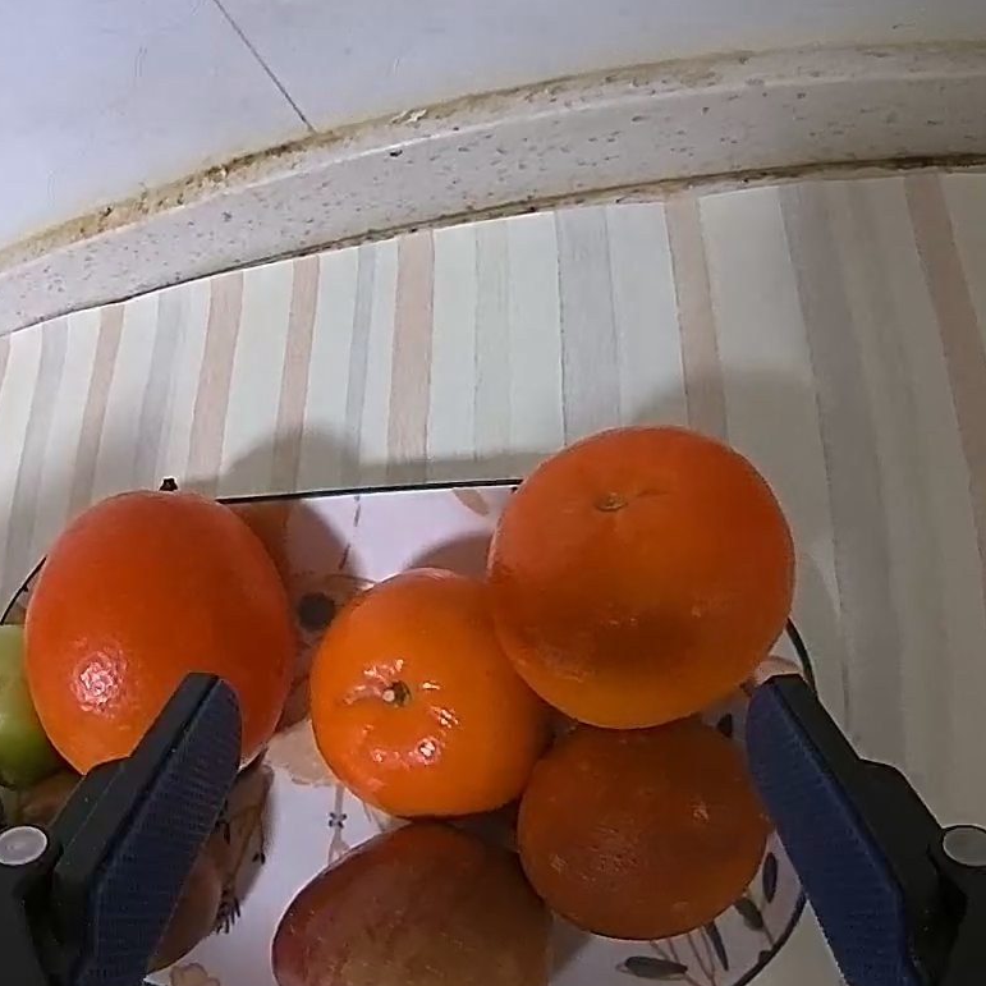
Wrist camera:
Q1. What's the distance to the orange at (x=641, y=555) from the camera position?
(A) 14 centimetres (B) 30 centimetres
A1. A

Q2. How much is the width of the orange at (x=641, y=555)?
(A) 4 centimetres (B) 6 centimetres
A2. B

